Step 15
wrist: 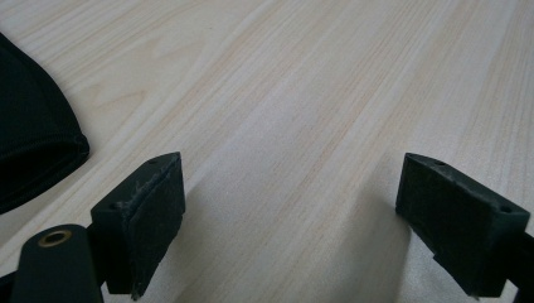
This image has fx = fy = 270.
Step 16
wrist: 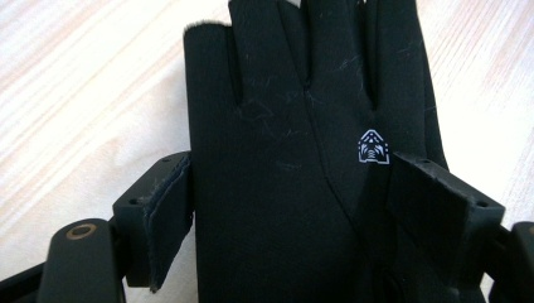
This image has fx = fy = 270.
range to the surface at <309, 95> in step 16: 10cm
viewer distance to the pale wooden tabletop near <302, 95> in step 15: 13cm
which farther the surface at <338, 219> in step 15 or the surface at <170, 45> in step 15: The surface at <170, 45> in step 15
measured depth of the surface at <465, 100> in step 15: 13cm
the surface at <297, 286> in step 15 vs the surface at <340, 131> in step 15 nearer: The surface at <297, 286> in step 15
